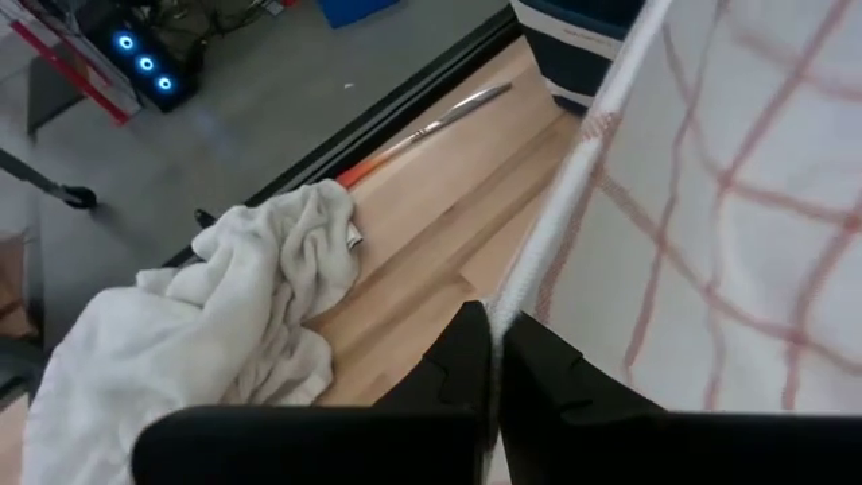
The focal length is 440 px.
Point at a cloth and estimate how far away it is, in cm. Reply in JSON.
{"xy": [183, 341], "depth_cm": 31.1}
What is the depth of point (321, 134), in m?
1.830
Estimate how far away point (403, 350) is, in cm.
36.3
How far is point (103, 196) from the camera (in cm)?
206.3
